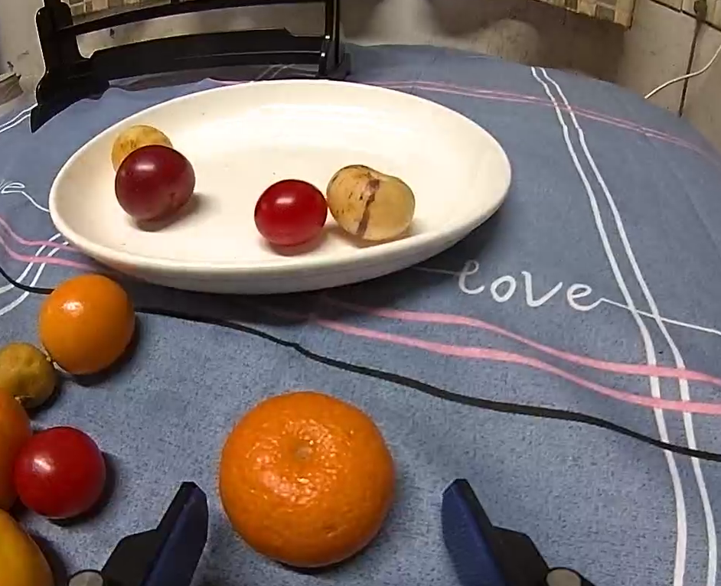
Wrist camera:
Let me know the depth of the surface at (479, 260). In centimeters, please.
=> 21.8 cm
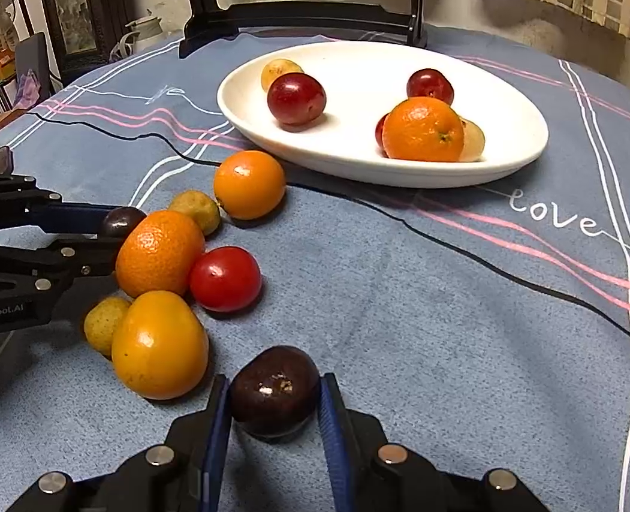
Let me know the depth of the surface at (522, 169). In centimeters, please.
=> 22.9 cm
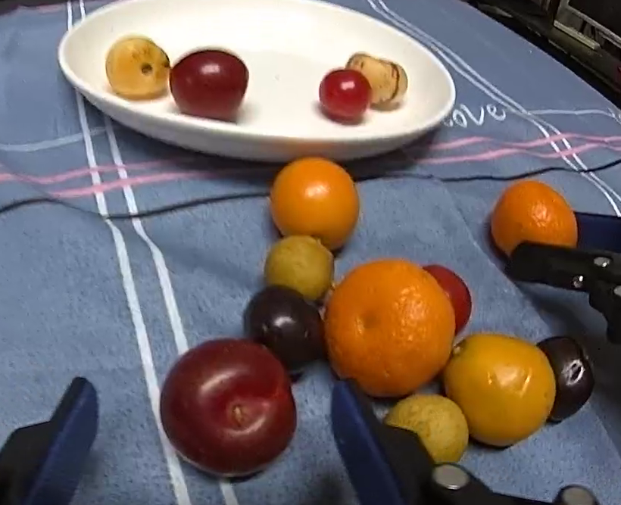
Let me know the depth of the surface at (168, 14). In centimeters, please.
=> 32.3 cm
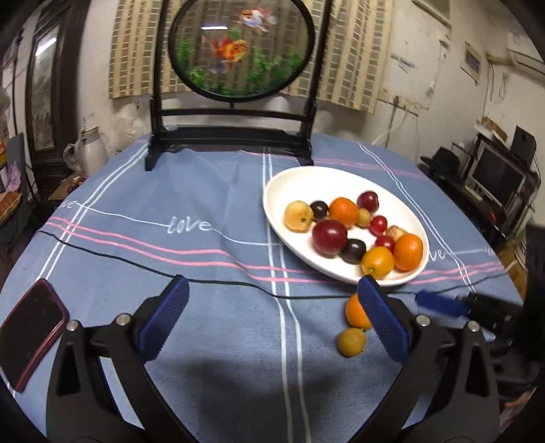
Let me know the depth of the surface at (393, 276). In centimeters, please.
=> 21.4 cm
